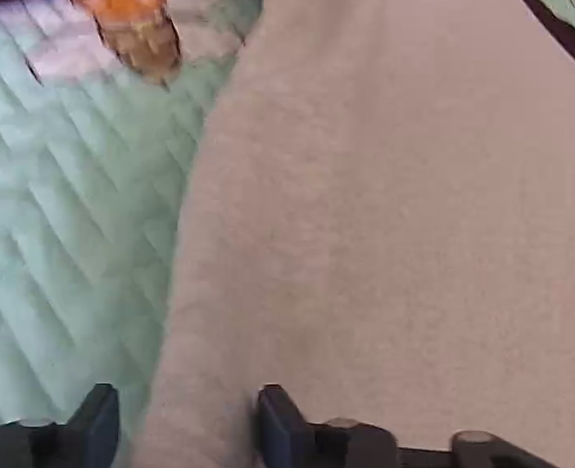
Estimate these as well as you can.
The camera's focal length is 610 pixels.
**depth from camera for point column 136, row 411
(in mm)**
170 mm

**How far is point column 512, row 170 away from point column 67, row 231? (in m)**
0.230 m

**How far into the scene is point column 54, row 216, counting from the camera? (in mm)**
196 mm

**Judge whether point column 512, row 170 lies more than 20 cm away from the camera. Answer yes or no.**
Yes

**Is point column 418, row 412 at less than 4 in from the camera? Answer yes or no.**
No

